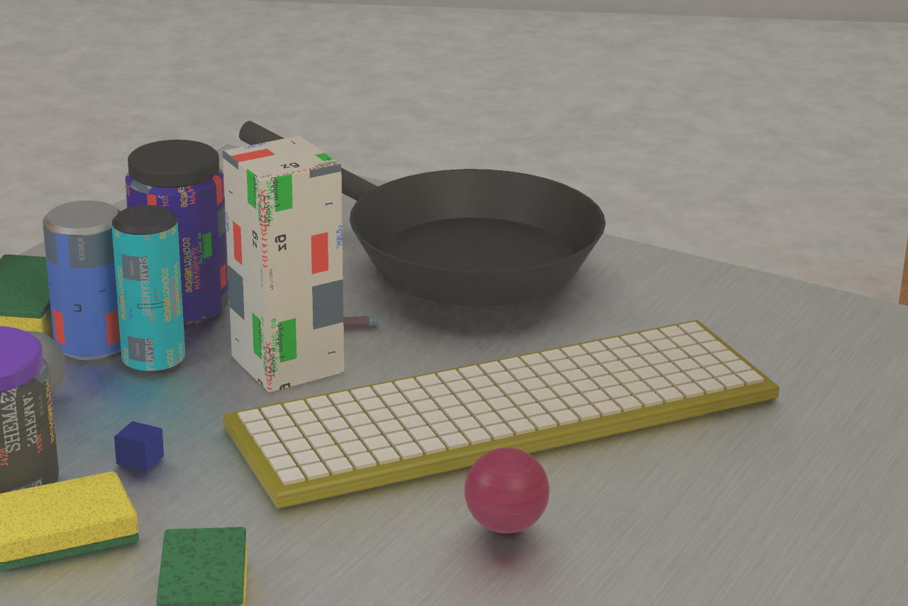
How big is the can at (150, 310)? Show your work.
Actual size ≈ 14.0 cm
Opposite edges: (143, 205), (155, 372)
Size in pixels = sqrt((155 - 143)^2 + (372 - 205)^2) = 167 px
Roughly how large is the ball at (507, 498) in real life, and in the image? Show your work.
Actual size ≈ 6.0 cm
Opposite edges: (507, 448), (507, 533)
Size in pixels = 533 - 448 = 85 px
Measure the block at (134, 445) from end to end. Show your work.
Actual size ≈ 3.8 cm
Opposite edges: (114, 440), (163, 452)
Size in pixels = sqrt((163 - 114)^2 + (452 - 440)^2) = 50 px
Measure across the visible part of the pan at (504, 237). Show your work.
Actual size ≈ 22.6 cm
Opposite edges: (357, 236), (599, 238)
Size in pixels = sqrt((599 - 357)^2 + (238 - 236)^2) = 242 px
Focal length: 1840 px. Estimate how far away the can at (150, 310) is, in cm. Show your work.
Depth = focal length * actual size / size in pixels = 1840 * 14.0 / 167 = 154.3 cm
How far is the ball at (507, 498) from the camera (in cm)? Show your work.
Depth = focal length * actual size / size in pixels = 1840 * 6.0 / 85 = 129.9 cm
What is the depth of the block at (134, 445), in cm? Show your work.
Depth = focal length * actual size / size in pixels = 1840 * 3.8 / 50 = 139.8 cm
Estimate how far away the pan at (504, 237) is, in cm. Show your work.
Depth = focal length * actual size / size in pixels = 1840 * 22.6 / 242 = 171.8 cm
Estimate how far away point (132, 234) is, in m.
1.478
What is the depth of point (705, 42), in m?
4.344
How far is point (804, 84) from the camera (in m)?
4.087
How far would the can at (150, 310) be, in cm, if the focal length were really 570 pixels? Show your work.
Depth = focal length * actual size / size in pixels = 570 * 14.0 / 167 = 47.8 cm
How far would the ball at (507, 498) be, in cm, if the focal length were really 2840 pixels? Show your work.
Depth = focal length * actual size / size in pixels = 2840 * 6.0 / 85 = 200.5 cm
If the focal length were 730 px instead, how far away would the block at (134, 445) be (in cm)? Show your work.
Depth = focal length * actual size / size in pixels = 730 * 3.8 / 50 = 55.5 cm
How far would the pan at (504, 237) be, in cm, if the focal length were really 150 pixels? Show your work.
Depth = focal length * actual size / size in pixels = 150 * 22.6 / 242 = 14.0 cm
